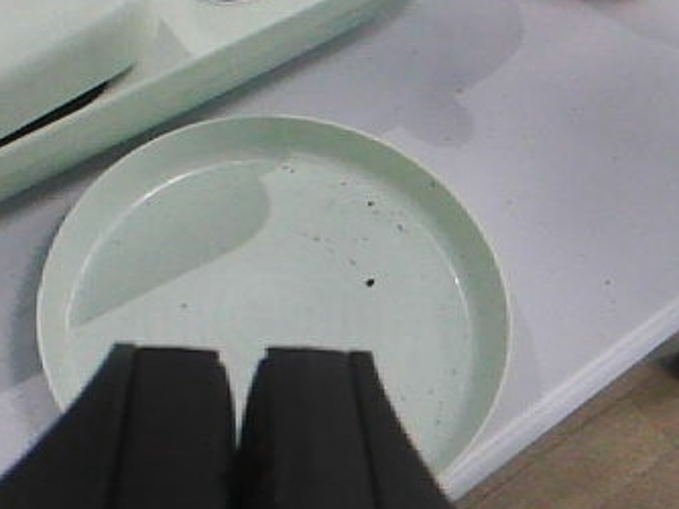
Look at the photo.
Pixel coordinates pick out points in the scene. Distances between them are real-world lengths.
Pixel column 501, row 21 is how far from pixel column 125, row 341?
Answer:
10.2 in
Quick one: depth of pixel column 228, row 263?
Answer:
16.5 in
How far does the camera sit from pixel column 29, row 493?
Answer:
3.3 in
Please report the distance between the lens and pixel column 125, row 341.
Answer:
15.8 in
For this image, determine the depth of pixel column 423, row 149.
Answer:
18.5 in
